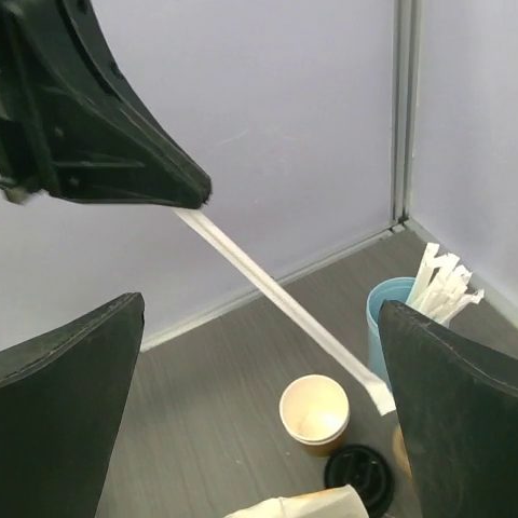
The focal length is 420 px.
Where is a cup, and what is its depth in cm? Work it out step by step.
Pixel: (314, 404)
Edge pixels: (292, 437), (341, 388)
Apparent span = √((341 − 292)² + (437 − 388)²) = 69 px
Physical span ≈ 8.8 cm
Depth = focal length × physical span / apparent span = 420 × 8.8 / 69 = 53.6 cm
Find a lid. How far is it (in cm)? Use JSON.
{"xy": [357, 466], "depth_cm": 54.1}
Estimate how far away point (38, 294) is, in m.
0.71
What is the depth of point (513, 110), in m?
0.57
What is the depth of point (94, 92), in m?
0.21
